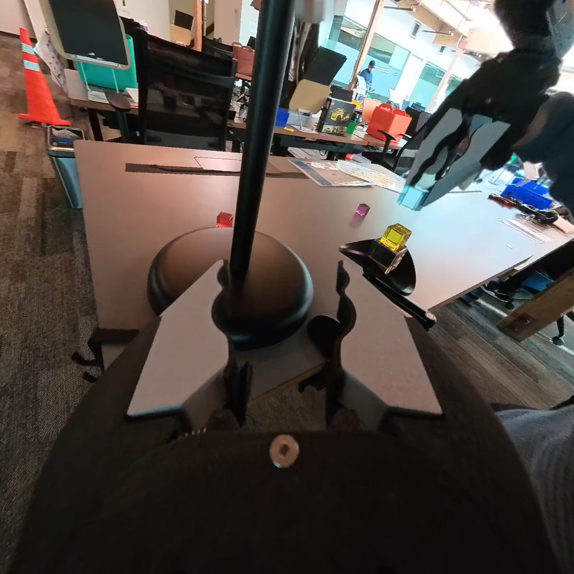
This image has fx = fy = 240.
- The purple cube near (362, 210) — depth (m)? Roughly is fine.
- 0.69 metres
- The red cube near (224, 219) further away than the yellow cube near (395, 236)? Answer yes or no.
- yes
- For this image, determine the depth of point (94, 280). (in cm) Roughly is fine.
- 32 centimetres
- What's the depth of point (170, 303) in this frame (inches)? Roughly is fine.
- 12 inches
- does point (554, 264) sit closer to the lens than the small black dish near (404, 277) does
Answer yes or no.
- no
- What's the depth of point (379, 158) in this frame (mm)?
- 2697 millimetres
